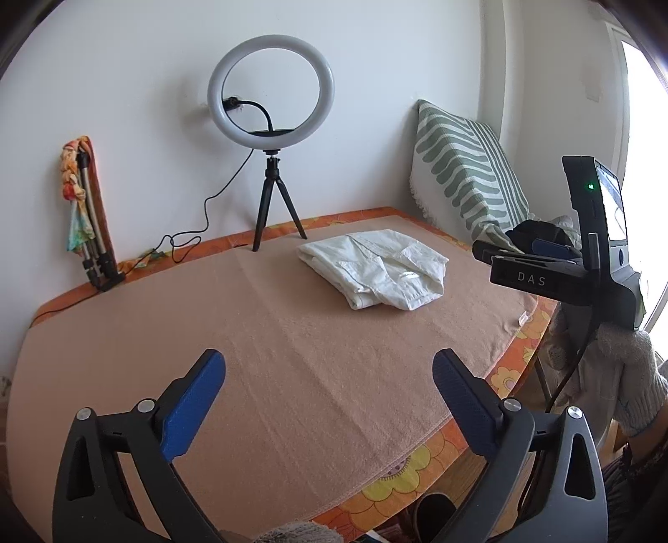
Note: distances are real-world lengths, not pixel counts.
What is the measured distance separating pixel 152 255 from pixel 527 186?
1.771 metres

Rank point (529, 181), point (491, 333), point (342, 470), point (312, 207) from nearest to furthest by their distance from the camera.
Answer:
point (342, 470) → point (491, 333) → point (312, 207) → point (529, 181)

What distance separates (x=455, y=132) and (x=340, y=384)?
889 mm

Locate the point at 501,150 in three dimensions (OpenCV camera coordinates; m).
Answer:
(0.800, -0.586, 0.890)

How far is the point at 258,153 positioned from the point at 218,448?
595mm

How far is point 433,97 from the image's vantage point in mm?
736

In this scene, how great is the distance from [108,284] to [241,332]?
380 mm

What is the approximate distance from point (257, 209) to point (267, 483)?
23.64 inches

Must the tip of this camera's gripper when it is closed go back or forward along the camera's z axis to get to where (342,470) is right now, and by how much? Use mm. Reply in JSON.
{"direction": "forward", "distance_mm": 66}

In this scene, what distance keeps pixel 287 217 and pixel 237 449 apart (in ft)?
1.981

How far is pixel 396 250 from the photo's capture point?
1.657ft

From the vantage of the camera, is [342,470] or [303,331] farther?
[303,331]

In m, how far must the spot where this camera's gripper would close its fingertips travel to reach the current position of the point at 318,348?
0.208

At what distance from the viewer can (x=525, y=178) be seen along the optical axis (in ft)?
3.643

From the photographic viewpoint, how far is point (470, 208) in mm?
698

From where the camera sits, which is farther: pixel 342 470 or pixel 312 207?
pixel 312 207

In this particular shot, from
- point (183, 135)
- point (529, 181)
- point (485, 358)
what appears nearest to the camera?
point (485, 358)

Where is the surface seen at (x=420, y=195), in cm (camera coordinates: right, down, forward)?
(30.9, -27.7, 80.6)

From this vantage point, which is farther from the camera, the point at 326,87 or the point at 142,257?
the point at 142,257

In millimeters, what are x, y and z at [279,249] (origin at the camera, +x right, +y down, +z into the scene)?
(-110, -62, 563)

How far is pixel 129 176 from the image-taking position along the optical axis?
1.312 ft

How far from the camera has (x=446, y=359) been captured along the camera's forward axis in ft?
0.296

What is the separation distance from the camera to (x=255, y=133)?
1.475ft

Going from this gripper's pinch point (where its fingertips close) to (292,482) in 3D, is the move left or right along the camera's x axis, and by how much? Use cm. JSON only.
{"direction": "left", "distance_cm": 3.4}

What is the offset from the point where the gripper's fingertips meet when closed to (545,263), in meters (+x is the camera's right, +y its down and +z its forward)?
(0.156, -0.045, 0.005)

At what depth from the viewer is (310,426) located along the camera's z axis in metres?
0.236

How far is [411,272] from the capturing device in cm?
44.7
